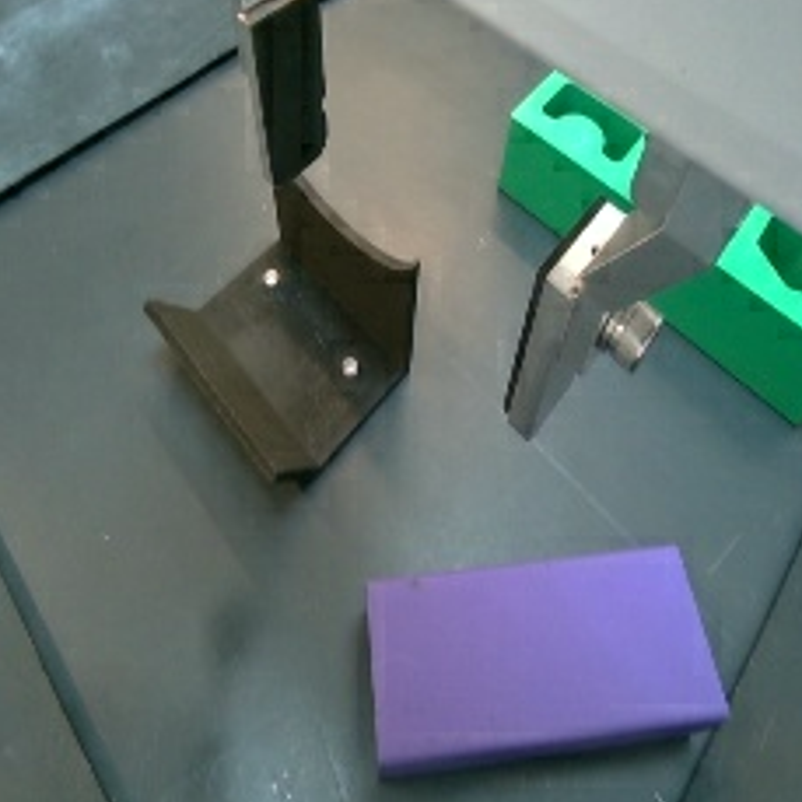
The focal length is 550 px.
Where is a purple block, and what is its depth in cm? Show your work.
Position in the image: (471, 667)
Edges: (373, 679), (707, 640)
Size in pixels = √((707 − 373)² + (679 − 640)²) = 336 px
True size ≈ 14.9 cm
Depth = focal length × true size / size in pixels = 550 × 14.9 / 336 = 24.4 cm
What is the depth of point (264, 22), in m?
0.136
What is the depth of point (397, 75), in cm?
47.9
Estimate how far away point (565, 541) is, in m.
0.297
